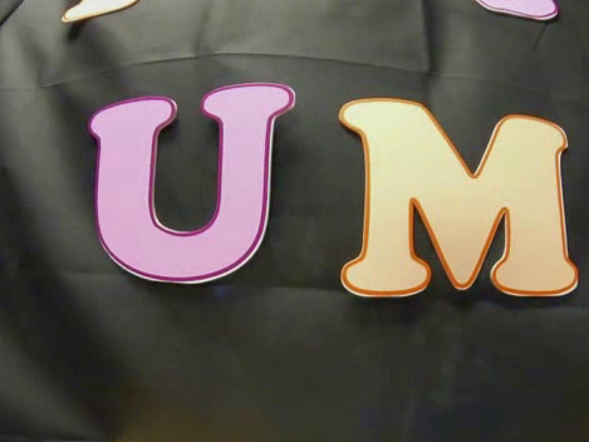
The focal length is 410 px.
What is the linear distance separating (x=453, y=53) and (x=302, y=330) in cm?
54.6

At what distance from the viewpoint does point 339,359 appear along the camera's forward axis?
0.487 meters

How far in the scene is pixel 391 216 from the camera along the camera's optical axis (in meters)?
0.504

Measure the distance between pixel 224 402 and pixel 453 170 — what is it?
1.596 ft

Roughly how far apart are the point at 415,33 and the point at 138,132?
0.471 meters

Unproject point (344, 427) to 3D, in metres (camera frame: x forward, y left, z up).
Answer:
(0.477, -0.070, -0.317)

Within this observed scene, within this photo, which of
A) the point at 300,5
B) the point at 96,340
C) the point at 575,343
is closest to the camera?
the point at 575,343

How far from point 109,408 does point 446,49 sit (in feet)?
2.808

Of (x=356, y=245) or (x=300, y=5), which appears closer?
(x=356, y=245)

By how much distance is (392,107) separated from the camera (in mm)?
545

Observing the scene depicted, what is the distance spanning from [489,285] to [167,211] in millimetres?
451

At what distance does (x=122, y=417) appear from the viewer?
1.727ft

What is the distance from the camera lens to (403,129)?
1.748 feet

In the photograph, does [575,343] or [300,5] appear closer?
[575,343]

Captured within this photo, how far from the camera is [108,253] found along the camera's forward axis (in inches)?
21.57

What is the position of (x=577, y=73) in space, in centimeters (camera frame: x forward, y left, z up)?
(53.2, -47.8, 33.0)

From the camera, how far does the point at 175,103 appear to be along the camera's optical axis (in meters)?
0.578

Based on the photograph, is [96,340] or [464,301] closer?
[464,301]

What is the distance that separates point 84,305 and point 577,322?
2.392 feet

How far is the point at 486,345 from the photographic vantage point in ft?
1.511

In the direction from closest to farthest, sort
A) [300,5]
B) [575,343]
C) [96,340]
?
[575,343], [96,340], [300,5]

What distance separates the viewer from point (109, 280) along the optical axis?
54.4cm

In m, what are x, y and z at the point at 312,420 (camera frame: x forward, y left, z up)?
(0.484, -0.024, -0.306)
